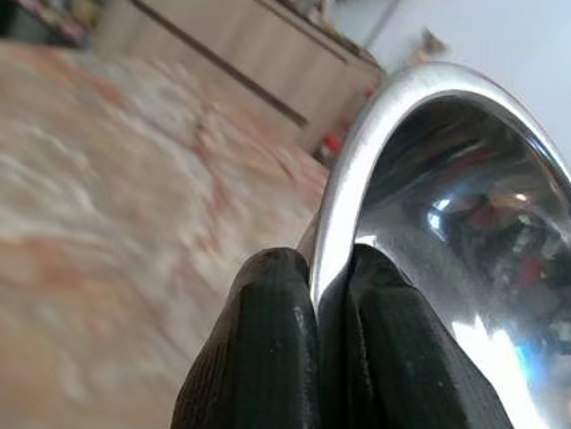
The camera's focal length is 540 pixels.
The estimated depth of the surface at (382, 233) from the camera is 16.0 centimetres.
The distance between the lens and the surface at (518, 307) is 19.0 centimetres.
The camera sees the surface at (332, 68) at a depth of 118.5 centimetres.
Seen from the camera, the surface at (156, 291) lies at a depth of 35.4 centimetres.
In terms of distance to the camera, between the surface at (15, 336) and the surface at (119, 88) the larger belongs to the surface at (119, 88).
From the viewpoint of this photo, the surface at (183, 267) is 39.6 centimetres away.
